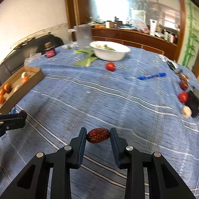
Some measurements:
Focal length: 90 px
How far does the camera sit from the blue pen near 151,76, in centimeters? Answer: It's roughly 25.8 centimeters from the lens.
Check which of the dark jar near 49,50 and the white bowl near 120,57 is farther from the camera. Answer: Farther: the dark jar
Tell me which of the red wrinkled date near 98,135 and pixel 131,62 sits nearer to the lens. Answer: The red wrinkled date near 98,135.
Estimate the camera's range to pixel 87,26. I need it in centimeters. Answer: Looks like 33.4 centimeters.
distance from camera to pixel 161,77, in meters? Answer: 0.261 meters from the camera.
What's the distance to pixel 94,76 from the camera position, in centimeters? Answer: Somewhere near 26.5 centimeters.
